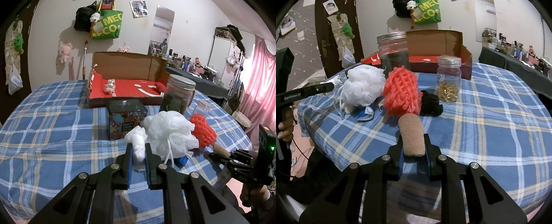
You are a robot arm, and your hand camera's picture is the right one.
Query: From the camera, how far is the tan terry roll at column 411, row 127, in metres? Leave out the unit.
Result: 0.105
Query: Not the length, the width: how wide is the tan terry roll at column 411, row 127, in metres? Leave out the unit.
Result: 0.022
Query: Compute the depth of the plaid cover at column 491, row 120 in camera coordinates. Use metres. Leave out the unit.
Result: 0.137
